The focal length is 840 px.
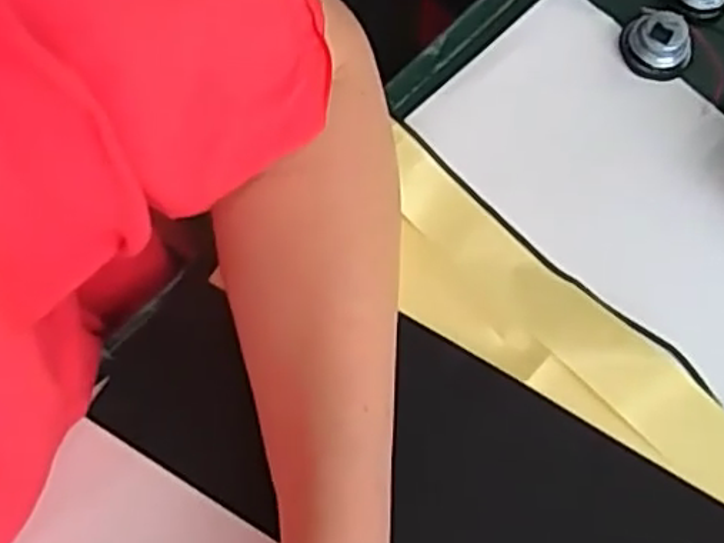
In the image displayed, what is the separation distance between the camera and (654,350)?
371 millimetres

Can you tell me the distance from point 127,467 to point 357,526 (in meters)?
0.11

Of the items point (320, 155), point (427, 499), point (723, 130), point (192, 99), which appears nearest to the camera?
point (192, 99)

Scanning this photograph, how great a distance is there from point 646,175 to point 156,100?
0.25 meters

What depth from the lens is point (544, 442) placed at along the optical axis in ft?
1.19

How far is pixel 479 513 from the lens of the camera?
0.36m

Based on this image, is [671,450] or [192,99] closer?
[192,99]

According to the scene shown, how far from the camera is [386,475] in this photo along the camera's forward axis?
31.4 cm

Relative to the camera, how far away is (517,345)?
37.1 centimetres

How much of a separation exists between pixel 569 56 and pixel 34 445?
300mm

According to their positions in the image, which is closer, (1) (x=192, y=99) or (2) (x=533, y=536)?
(1) (x=192, y=99)

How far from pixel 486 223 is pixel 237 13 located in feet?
0.57

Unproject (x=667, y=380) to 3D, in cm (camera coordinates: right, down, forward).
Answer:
(13.5, 4.8, 36.5)

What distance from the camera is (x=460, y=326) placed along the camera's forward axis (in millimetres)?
375

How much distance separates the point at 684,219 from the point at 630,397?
9.4 cm

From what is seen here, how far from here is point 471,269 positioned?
0.38m

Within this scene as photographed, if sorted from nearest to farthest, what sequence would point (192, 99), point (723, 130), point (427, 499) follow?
point (192, 99) < point (427, 499) < point (723, 130)

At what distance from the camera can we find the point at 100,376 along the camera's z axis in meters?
0.38

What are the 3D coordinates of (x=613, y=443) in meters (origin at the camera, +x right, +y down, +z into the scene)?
(0.109, 0.074, 0.360)

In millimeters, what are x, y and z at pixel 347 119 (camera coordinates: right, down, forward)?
(-5, -61, 334)

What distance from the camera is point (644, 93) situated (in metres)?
0.41

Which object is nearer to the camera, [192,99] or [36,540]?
[192,99]

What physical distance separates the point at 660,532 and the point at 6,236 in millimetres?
279
